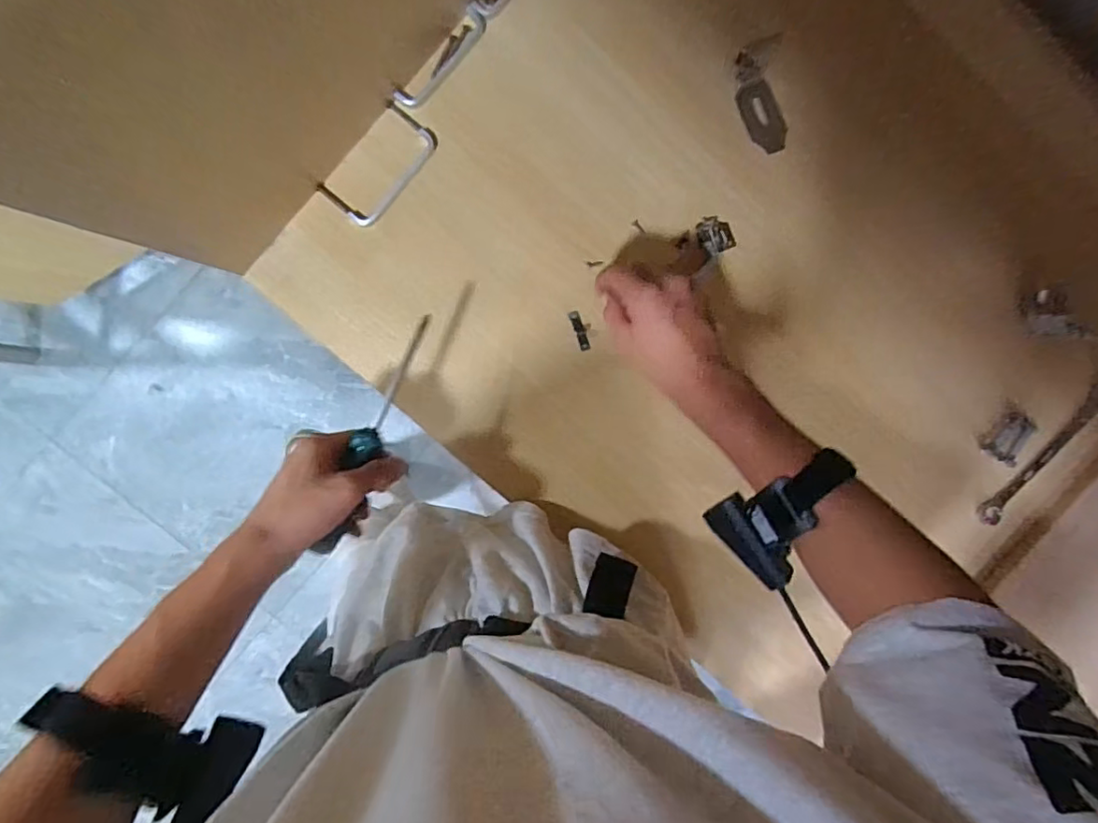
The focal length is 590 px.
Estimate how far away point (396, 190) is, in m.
0.517
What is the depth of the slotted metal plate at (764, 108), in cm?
53.0
